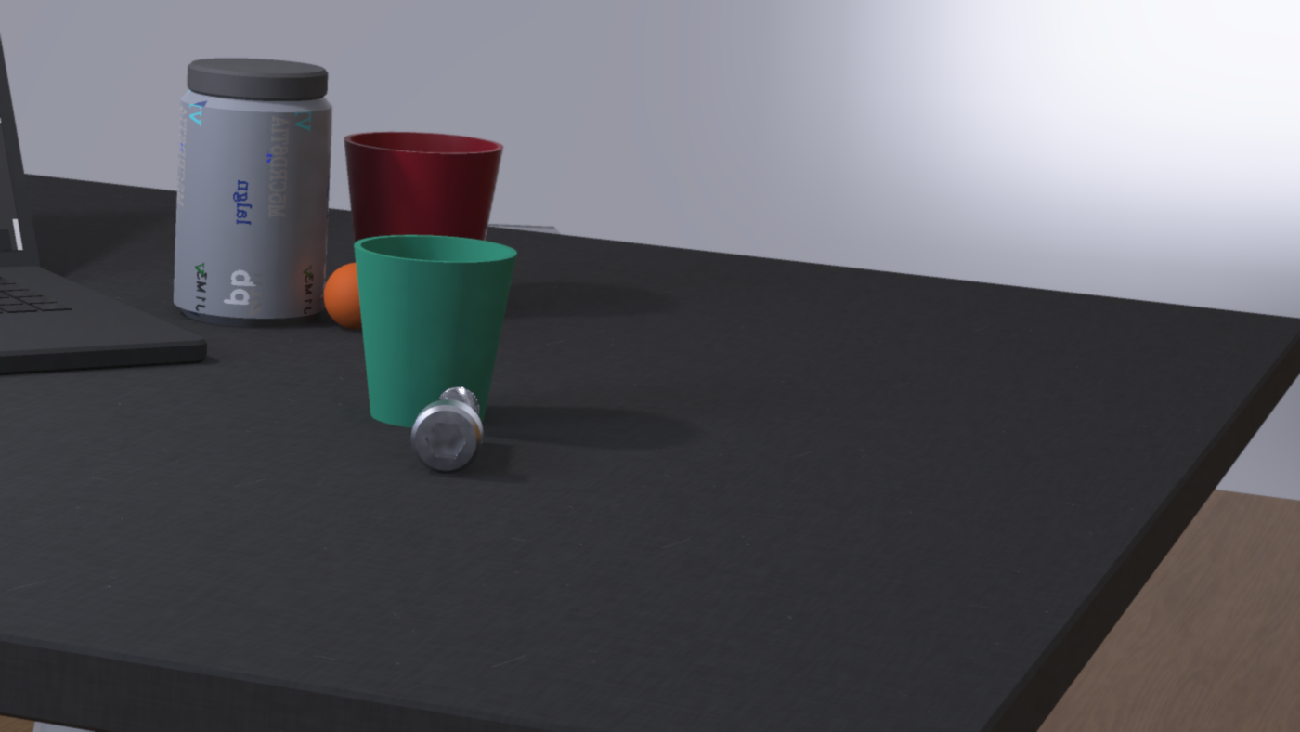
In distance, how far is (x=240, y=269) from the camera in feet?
5.52

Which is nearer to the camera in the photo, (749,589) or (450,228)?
(749,589)

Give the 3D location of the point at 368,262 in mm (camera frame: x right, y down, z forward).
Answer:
(-131, -48, 1464)

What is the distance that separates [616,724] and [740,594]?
18.1 centimetres

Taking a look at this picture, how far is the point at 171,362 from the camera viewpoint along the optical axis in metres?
1.58

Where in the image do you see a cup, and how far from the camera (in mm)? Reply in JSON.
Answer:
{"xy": [430, 319], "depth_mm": 1458}

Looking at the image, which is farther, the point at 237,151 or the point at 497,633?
the point at 237,151

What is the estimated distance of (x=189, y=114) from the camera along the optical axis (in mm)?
1683

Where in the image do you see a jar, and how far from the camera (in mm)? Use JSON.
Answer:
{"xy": [253, 192], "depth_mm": 1675}

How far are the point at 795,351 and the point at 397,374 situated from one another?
32.2 centimetres

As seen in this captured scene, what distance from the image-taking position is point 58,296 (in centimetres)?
168.2

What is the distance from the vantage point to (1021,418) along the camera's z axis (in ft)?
5.20

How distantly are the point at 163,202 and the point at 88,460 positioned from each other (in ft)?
2.49

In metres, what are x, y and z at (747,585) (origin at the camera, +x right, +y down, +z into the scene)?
(0.038, 0.086, 1.234)

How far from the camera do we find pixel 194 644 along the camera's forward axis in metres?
1.11

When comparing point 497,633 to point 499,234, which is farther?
point 499,234

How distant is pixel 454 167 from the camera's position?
1.73 metres

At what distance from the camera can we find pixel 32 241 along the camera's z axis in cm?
177.4

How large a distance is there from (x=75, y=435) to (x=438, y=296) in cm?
17.7
